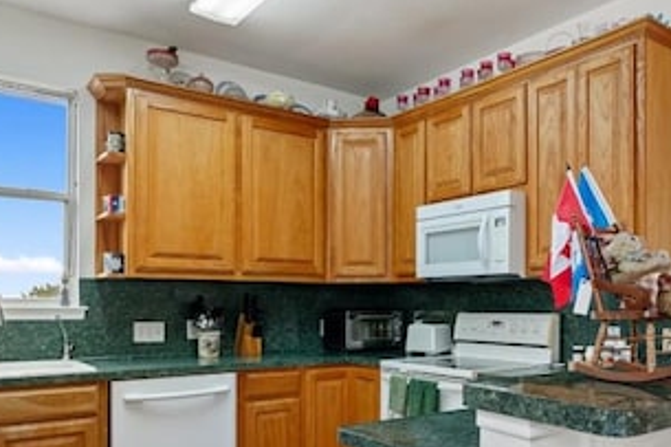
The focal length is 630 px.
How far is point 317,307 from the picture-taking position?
4358 millimetres

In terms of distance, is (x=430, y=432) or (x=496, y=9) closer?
(x=430, y=432)

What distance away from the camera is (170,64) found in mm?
3779

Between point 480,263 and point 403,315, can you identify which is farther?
point 403,315

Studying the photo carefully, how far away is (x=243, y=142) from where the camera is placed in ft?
12.5

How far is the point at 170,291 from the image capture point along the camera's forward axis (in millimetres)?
3920

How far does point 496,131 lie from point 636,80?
0.86 meters

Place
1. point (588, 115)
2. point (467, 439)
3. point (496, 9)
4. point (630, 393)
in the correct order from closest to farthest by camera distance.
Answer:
point (630, 393), point (467, 439), point (588, 115), point (496, 9)

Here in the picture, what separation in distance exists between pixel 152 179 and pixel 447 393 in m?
1.88

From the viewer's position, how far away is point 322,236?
4016mm

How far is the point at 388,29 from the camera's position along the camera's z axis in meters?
3.57

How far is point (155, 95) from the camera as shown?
3.61 m

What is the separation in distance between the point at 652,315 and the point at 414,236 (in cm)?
262

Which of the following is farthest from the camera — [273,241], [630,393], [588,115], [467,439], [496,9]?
[273,241]

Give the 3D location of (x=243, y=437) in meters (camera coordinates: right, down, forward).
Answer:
(-0.47, 1.13, 3.34)

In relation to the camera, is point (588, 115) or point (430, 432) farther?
point (588, 115)

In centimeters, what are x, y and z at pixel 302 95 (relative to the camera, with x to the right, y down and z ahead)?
(-18, -84, 450)

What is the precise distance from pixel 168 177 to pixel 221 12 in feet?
2.87

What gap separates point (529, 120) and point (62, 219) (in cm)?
253

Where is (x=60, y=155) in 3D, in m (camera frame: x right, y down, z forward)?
(-1.42, -0.33, 3.81)

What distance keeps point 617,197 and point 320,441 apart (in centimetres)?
211

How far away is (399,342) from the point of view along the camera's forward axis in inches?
167

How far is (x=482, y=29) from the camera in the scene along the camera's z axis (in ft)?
11.5
